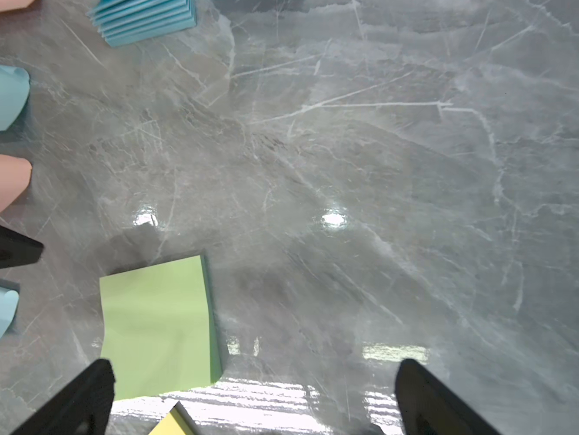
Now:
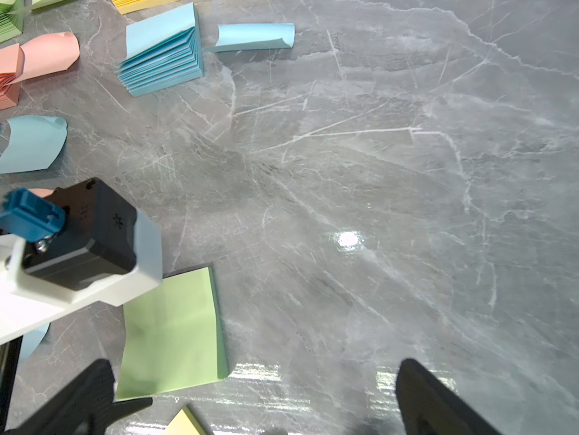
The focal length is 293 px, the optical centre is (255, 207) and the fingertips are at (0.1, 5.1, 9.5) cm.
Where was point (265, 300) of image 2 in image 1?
[265, 293]
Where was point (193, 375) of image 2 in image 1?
[183, 375]
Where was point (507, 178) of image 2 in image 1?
[545, 167]
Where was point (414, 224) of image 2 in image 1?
[436, 215]
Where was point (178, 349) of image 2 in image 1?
[165, 346]
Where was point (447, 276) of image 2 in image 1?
[470, 274]
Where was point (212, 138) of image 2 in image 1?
[206, 103]
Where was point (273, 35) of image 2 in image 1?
out of view
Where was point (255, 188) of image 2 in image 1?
[256, 165]
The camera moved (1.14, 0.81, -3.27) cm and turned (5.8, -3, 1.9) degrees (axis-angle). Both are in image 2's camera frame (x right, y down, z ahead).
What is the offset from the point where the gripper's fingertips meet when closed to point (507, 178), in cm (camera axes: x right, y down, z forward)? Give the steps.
Match in image 1: (545, 167)
Lens distortion: small
With the camera's turn undone = (545, 167) rotated by (-5.8, 3, -1.9) degrees = (573, 185)
Disparity in x = 573 - 507 = 66 px
Pixels from centre = 573 - 255 = 318 px
Depth = (focal length · move right - pixels from centre · move ahead) / disparity = (293 · 1.14 - 318 · (-3.27)) / 66 = (334.02 - (-1039.86)) / 66 = 1373.88 / 66 = 20.8 cm
Right of the camera ≈ 18.0 cm
Down from the camera ≈ -1.9 cm
From the fingertips = (right, down, depth) - fingertips = (18.0, -1.9, 20.8) - (0.1, 5.1, 9.5) = (17.9, -7.0, 11.3) cm
Between the fingers? no
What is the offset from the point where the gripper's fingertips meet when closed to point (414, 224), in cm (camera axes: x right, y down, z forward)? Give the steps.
Match in image 1: (436, 215)
Lens distortion: small
With the camera's turn undone = (436, 215) rotated by (-5.8, 3, -1.9) degrees = (460, 239)
Disparity in x = 460 - 414 = 46 px
Pixels from centre = 460 - 255 = 205 px
Depth = (focal length · move right - pixels from centre · move ahead) / disparity = (293 · 1.14 - 205 · (-3.27)) / 46 = (334.02 - (-670.35)) / 46 = 1004.37 / 46 = 21.8 cm
Right of the camera = (x - centre x) · depth / focal length = (414 - 255) · 21.8 / 293 = 11.8 cm
Down from the camera = (y - centre y) · depth / focal length = (224 - 207) · 21.8 / 293 = 1.3 cm
From the fingertips = (right, down, depth) - fingertips = (11.8, 1.3, 21.8) - (0.1, 5.1, 9.5) = (11.7, -3.8, 12.3) cm
Between the fingers? no
